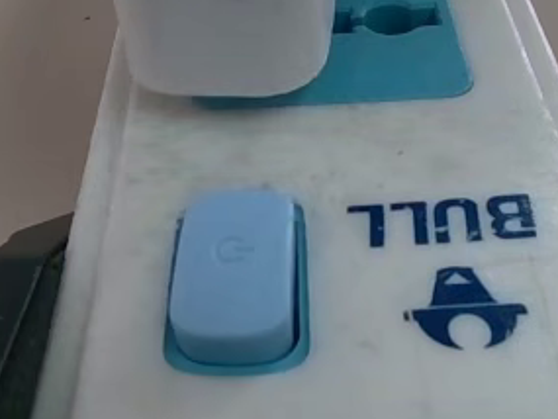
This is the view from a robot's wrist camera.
What's the grasp width for the blue switch?
11 mm
How much does the blue switch measure along its longest side?
17 mm
Report the depth value at the blue switch.
A. 146 mm
B. 66 mm
B.
